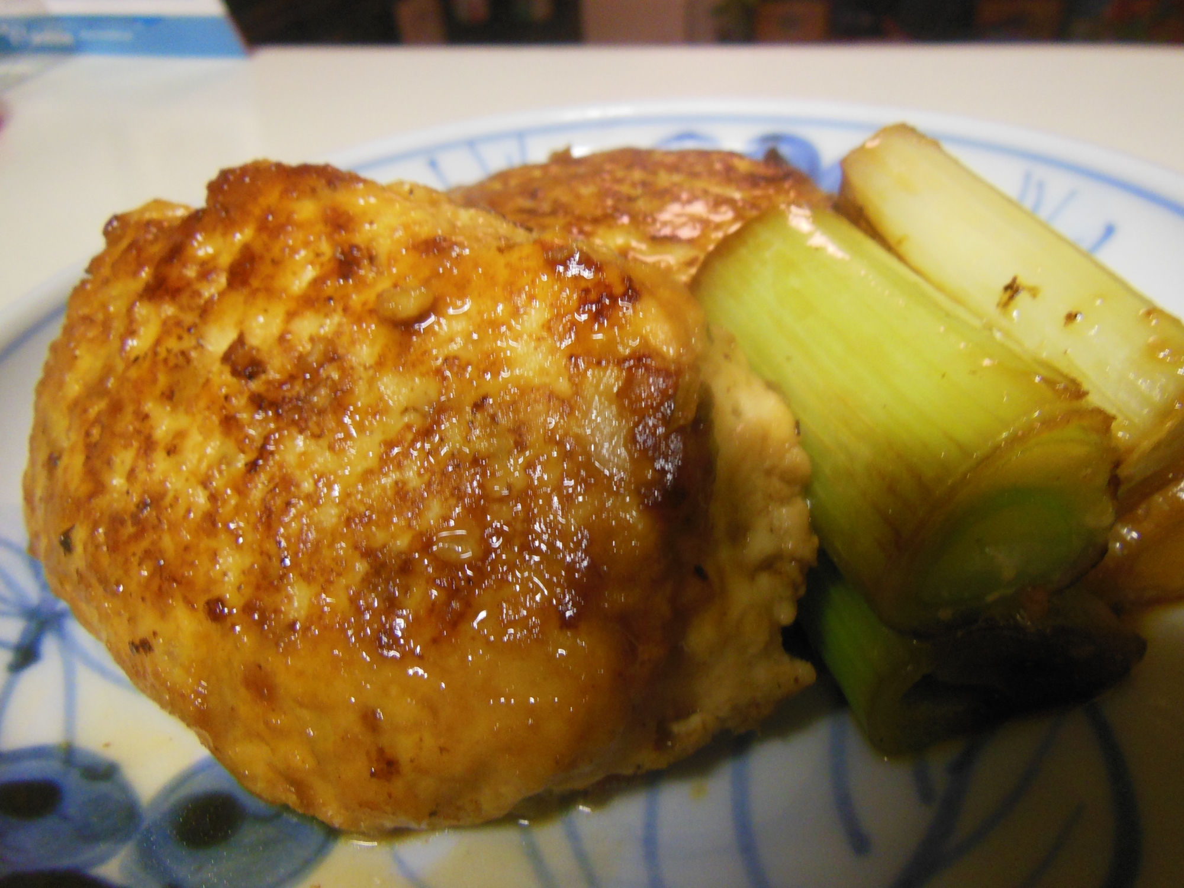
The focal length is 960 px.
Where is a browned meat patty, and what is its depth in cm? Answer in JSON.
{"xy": [409, 501], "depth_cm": 9.3}
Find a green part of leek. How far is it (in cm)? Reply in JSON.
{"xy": [913, 424], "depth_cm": 9.8}
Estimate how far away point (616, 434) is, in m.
0.090
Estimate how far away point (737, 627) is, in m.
0.098
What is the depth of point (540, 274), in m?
0.098
